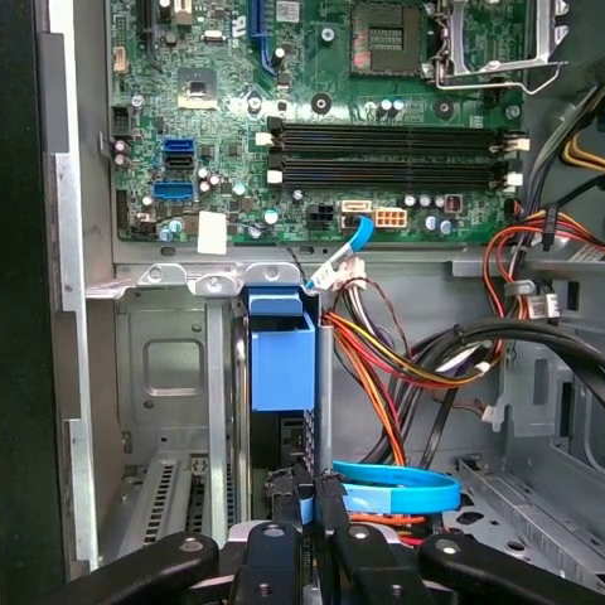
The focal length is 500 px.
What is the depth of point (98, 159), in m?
0.265
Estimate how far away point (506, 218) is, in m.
0.314
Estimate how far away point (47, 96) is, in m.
0.137
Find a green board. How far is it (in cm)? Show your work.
Location: (153, 74)
Edge pixels: (114, 121), (521, 121)
Size in pixels = 521 − 114 = 407 px
Physical size ≈ 24.7 cm
Distance from the camera = focal length × physical size / size in pixels = 500 × 24.7 / 407 = 30.3 cm
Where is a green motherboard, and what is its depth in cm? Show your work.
Location: (295, 119)
Edge pixels: (111, 122), (521, 122)
Size in pixels = 521 − 111 = 410 px
Physical size ≈ 24.8 cm
Distance from the camera = focal length × physical size / size in pixels = 500 × 24.8 / 410 = 30.2 cm
